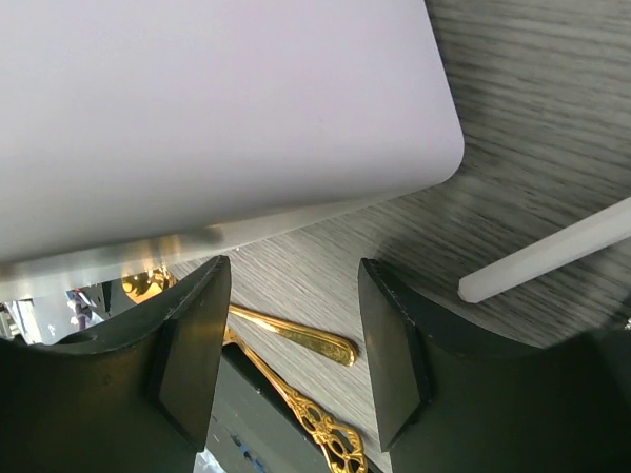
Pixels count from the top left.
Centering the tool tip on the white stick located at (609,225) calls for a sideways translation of 73 mm to the right.
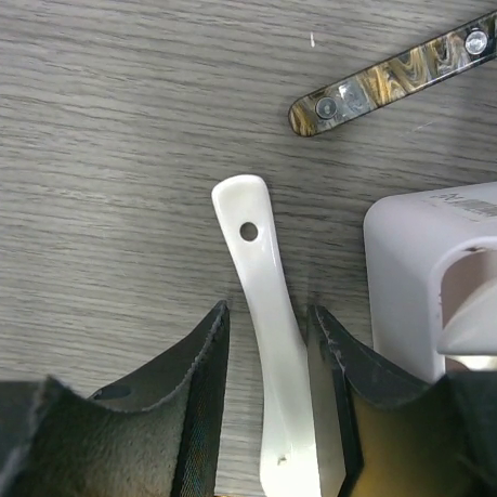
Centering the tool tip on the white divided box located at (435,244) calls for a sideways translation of 32 mm to the right.
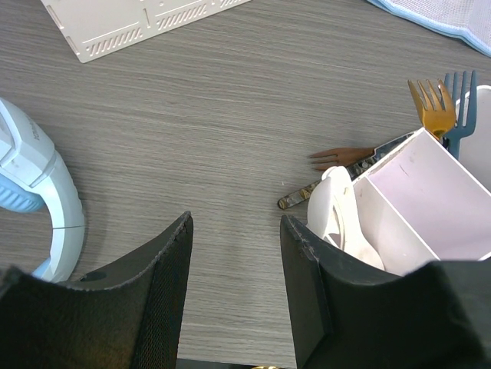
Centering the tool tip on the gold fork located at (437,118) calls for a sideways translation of 145 mm to the right.
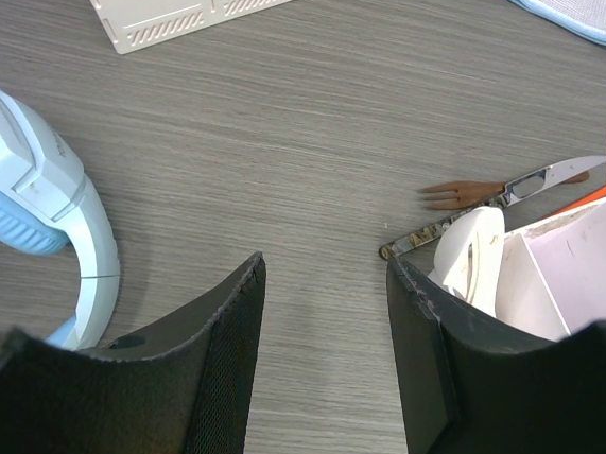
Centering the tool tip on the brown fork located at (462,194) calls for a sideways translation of 107 mm to the right.
